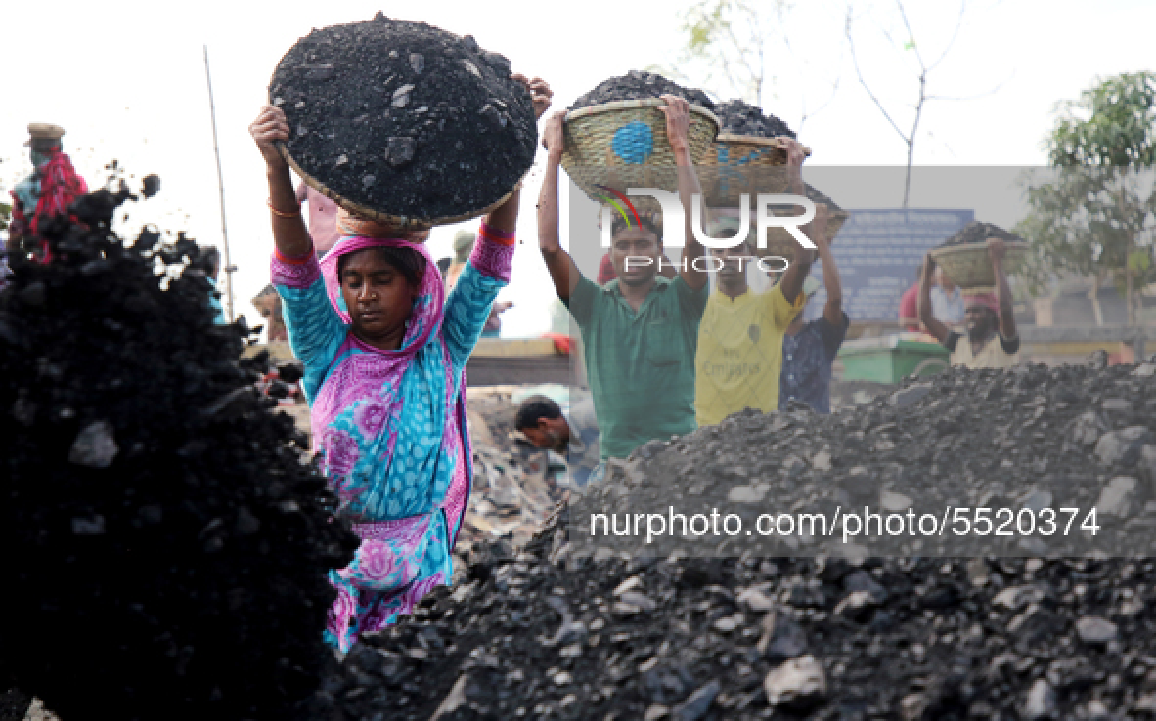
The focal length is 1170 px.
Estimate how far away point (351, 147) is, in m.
2.413
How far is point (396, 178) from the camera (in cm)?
240.5
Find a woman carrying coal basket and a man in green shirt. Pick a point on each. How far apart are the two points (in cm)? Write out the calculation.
Woman carrying coal basket: at (384, 385), depth: about 271.9 cm
Man in green shirt: at (632, 307), depth: about 288.2 cm
Offset in the image plane: about 61.5 cm
Depth offset = 288.2 - 271.9 = 16.3 cm
Total distance = sqrt(offset in the image plane^2 + depth offset^2) = sqrt(61.5^2 + 16.3^2) = 63.6 cm
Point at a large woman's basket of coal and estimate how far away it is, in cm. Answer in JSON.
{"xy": [403, 122], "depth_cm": 242.6}
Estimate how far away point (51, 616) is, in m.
1.885
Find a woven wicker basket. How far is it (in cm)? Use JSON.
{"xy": [382, 213], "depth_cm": 240.5}
